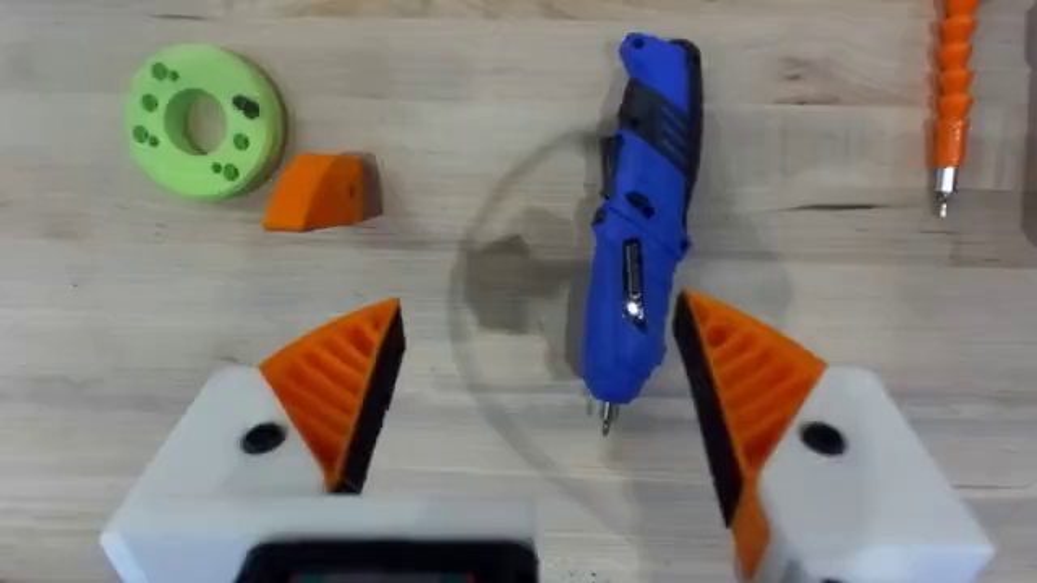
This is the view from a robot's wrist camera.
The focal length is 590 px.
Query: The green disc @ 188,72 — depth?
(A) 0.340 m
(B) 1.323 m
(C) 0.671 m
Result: A
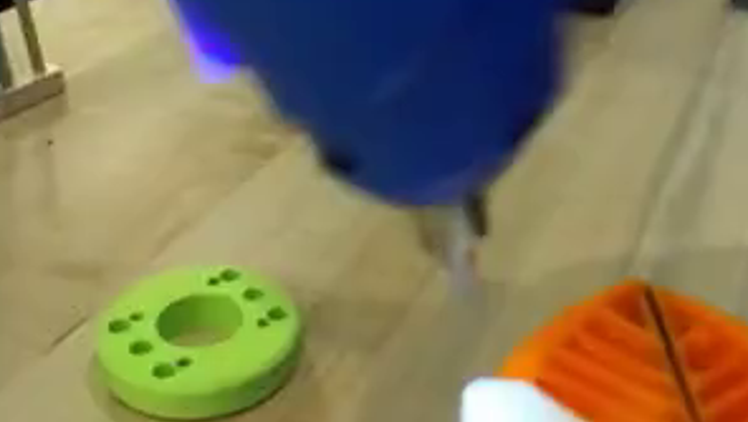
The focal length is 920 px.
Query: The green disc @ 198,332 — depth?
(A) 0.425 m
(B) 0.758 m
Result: A
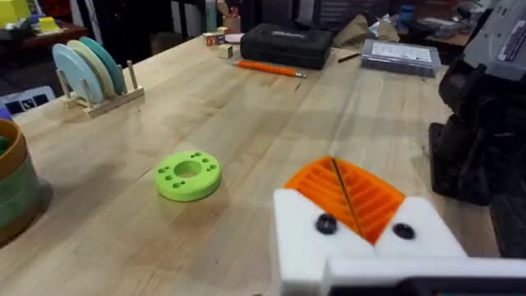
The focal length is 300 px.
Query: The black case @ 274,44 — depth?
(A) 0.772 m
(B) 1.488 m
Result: A
